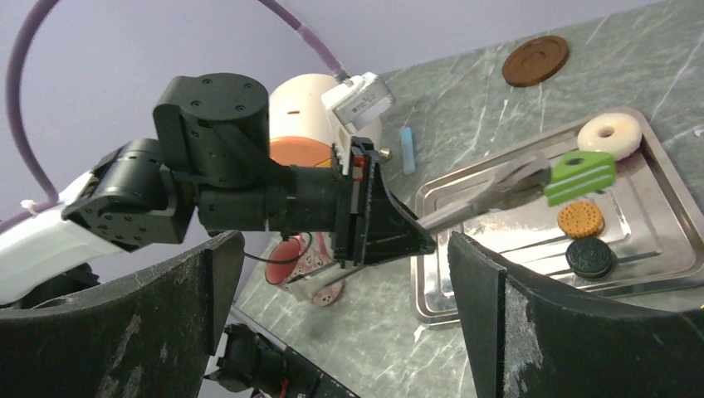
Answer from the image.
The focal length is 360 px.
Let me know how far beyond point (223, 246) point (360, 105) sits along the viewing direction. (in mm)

121 mm.

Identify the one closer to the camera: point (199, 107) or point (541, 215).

Point (199, 107).

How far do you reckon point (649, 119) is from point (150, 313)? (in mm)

583 mm.

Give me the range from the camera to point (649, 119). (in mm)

461 mm.

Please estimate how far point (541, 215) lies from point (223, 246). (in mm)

463 mm.

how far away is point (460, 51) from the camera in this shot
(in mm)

803 mm.

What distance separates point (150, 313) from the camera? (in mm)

84 mm.

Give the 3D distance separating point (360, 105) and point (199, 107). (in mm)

104 mm.

